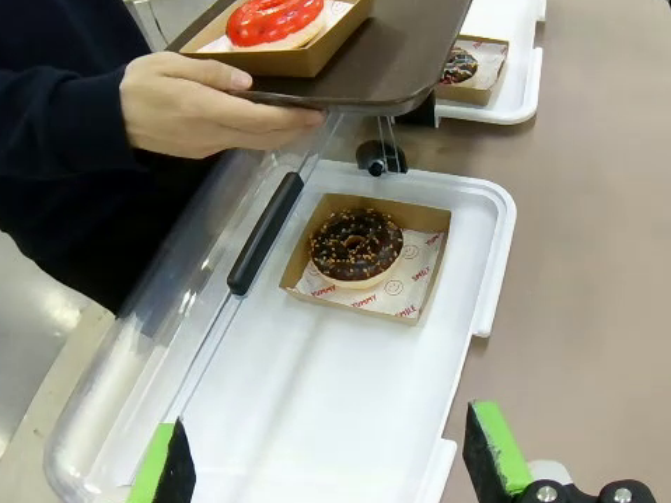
How much jaw opening does the chocolate donut at (357, 244) require? Use millimeters. Number only. 90
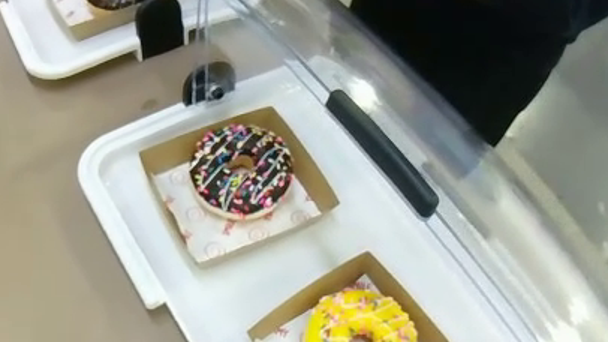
How much jaw opening does the sprinkled donut at (240, 168) require? Use millimeters. Number only. 90
